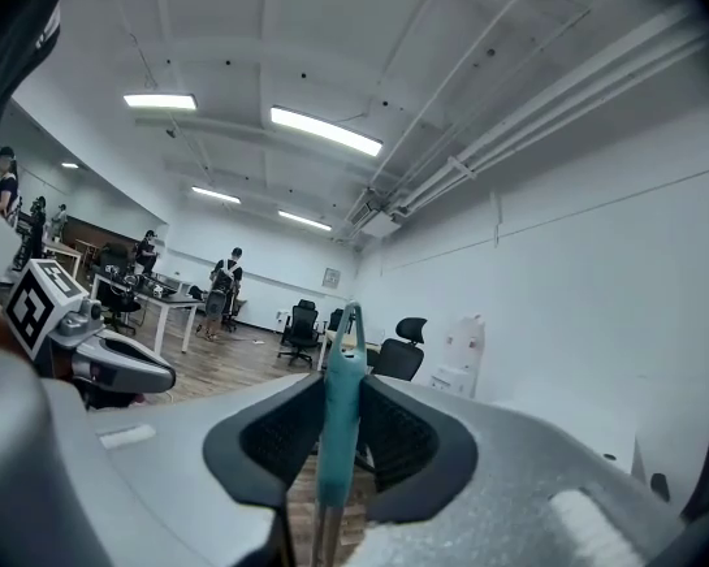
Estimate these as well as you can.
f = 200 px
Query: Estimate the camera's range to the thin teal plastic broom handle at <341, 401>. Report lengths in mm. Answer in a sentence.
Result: The range from the camera to the thin teal plastic broom handle at <341, 401> is 92 millimetres.
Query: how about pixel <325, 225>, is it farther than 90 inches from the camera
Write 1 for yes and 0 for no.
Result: 1
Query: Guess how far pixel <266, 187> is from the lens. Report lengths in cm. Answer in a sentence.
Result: From where the picture was taken, pixel <266, 187> is about 391.0 centimetres away.
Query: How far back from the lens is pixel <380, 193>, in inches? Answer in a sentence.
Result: From the viewpoint of this photo, pixel <380, 193> is 122.3 inches away.
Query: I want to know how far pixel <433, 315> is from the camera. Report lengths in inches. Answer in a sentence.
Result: In this image, the depth of pixel <433, 315> is roughly 89.8 inches.
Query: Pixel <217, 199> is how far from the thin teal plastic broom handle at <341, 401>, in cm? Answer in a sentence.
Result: The actual distance between the thin teal plastic broom handle at <341, 401> and pixel <217, 199> is close to 604.6 centimetres.
